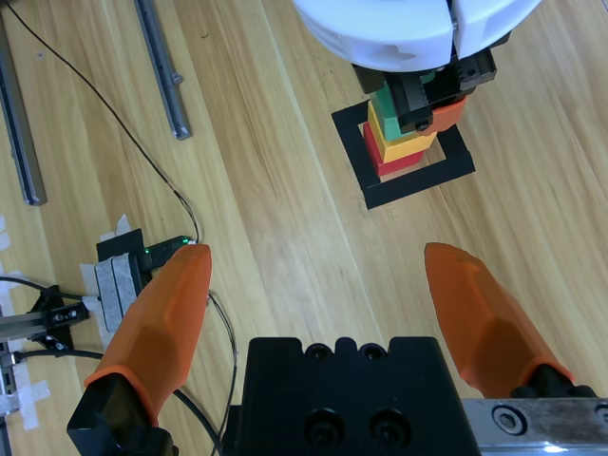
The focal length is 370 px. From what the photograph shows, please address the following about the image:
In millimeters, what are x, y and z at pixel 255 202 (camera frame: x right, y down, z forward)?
(-48, -33, 371)

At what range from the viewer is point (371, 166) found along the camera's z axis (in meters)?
0.35

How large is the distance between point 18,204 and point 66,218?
0.07 metres

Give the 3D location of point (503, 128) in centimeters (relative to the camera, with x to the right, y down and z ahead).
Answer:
(17.9, -9.6, 33.2)

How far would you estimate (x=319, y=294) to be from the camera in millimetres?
351

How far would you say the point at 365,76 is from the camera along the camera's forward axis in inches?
6.54

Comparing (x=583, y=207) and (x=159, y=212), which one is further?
(x=159, y=212)

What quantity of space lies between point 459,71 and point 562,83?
0.25m

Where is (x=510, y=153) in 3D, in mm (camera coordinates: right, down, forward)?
(184, -73, 329)

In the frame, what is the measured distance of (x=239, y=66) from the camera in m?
0.39

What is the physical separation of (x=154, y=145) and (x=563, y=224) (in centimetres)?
40.1

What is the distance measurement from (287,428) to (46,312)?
0.41m

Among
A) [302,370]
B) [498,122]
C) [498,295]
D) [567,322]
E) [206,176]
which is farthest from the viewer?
[206,176]

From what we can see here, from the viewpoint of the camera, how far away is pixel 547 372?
0.09 m

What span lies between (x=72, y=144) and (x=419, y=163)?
377 mm

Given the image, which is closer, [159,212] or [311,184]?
[311,184]

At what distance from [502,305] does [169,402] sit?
14.07 inches

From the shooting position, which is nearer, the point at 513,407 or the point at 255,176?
the point at 513,407

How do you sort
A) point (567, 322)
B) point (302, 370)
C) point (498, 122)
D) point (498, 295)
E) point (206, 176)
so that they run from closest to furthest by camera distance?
point (302, 370) → point (498, 295) → point (567, 322) → point (498, 122) → point (206, 176)

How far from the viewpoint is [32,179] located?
410 mm

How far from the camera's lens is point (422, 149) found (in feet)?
0.99

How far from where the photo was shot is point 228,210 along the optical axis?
0.38 m

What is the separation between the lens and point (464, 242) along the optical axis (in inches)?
12.99
